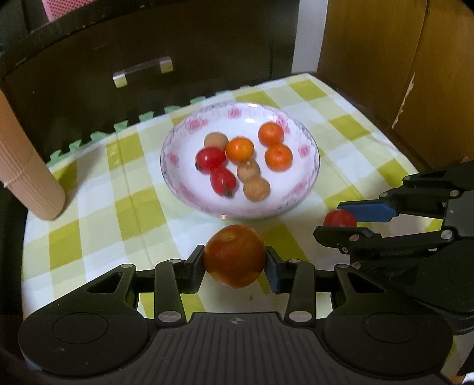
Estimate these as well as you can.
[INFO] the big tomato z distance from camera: 12.6 centimetres
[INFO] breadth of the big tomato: 3.9 centimetres
